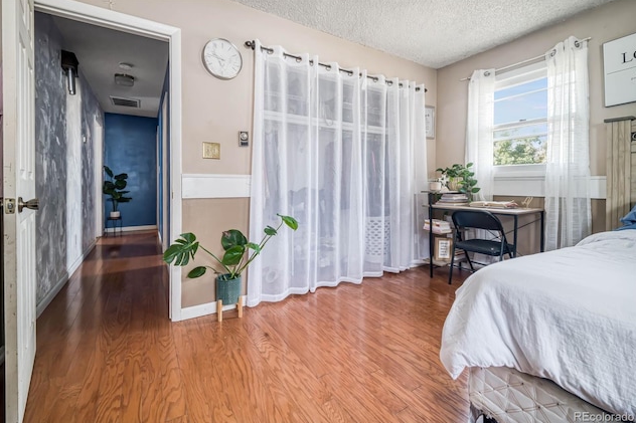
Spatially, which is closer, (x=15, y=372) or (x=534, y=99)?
(x=15, y=372)

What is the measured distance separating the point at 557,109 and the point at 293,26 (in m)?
2.42

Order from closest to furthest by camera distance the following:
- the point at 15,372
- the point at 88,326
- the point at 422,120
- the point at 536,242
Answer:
the point at 15,372, the point at 88,326, the point at 536,242, the point at 422,120

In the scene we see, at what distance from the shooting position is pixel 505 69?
3.03 m

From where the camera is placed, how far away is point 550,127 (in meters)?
2.65

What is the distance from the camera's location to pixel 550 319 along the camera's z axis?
89 centimetres

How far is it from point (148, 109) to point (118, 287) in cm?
405

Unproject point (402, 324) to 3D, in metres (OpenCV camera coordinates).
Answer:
(0.59, 0.80, 2.09)

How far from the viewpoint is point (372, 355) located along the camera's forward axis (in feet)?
5.56

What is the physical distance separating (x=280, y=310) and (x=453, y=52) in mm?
3182

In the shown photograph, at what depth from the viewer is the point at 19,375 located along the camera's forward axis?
1.11 meters

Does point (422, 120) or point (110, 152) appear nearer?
point (422, 120)

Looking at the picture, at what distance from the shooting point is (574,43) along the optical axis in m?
2.51

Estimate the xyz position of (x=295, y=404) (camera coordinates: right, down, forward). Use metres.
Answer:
(-0.10, 0.85, 1.30)

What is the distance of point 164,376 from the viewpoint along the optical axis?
4.87 ft

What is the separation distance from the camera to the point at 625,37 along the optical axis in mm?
2261

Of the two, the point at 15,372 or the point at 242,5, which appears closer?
the point at 15,372

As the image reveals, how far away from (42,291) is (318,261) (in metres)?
2.20

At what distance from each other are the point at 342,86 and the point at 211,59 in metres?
1.20

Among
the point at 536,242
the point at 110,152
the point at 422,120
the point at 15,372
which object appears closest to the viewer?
the point at 15,372

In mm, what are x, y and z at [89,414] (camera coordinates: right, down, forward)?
(-947, 841, 1223)

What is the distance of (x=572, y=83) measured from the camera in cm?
251

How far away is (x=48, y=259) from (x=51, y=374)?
1.38 meters
